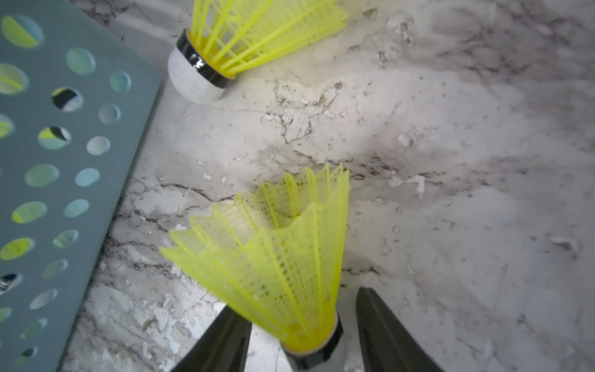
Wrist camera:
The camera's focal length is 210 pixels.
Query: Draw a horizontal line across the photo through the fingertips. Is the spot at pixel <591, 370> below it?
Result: Yes
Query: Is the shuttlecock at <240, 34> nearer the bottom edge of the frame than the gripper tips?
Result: No
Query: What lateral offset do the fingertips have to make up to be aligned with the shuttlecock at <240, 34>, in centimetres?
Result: Left: 2.3 centimetres
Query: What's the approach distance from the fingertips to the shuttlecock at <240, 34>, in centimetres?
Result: About 3.3 centimetres
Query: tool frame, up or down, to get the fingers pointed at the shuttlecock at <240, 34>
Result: Up
